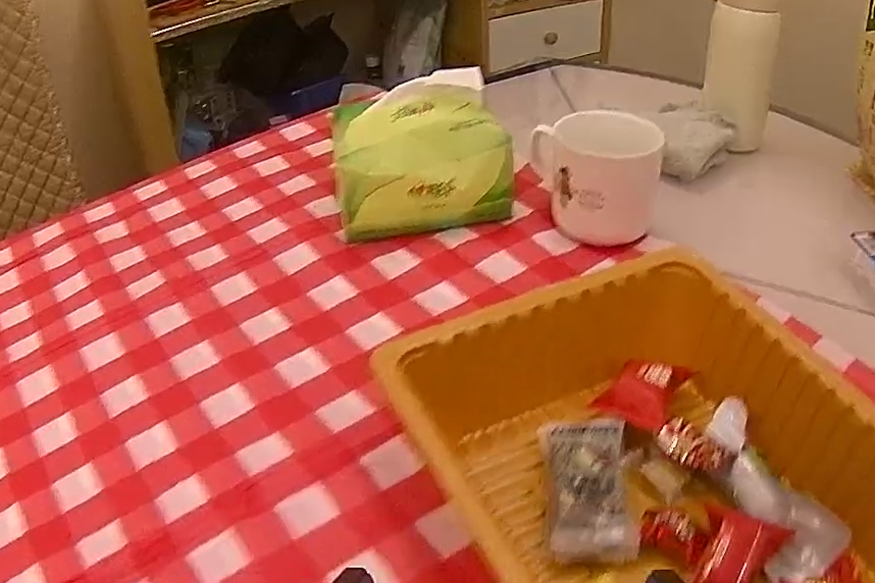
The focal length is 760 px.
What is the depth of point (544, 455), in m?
0.41
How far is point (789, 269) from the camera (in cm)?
56.8
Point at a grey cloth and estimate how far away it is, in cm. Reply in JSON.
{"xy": [696, 134], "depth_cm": 65.6}
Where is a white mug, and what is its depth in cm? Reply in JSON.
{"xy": [600, 170], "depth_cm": 52.4}
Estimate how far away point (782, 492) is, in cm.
37.3
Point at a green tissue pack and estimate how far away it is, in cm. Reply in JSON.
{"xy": [424, 156], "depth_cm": 54.4}
